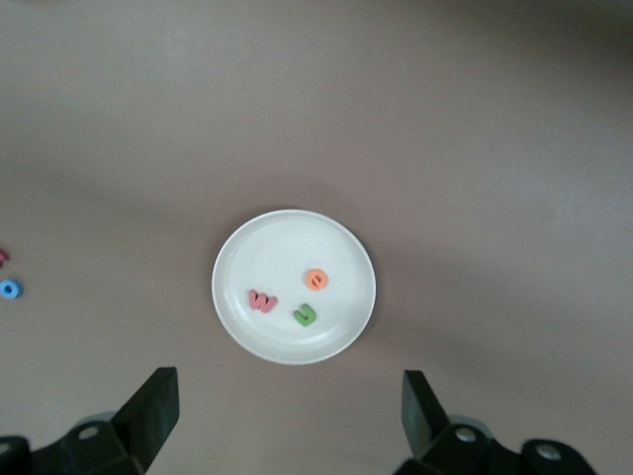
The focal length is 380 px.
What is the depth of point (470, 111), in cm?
43.3
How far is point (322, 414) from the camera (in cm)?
53.3
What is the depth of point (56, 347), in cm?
52.5
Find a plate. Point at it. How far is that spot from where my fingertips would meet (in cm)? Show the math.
Where the fingertips would meet: pixel (293, 378), depth ≈ 16.4 cm
Plate: pixel (269, 256), depth ≈ 47.6 cm
Ahead = object depth − fingertip depth = 47.6 − 16.4 = 31.2 cm
Right of the fingertips ≈ -5.1 cm
Down from the fingertips ≈ -3.8 cm
Total distance = √(ahead² + right² + down²) = √(31.2² + (-5.1)² + (-3.8)²) = 31.8 cm
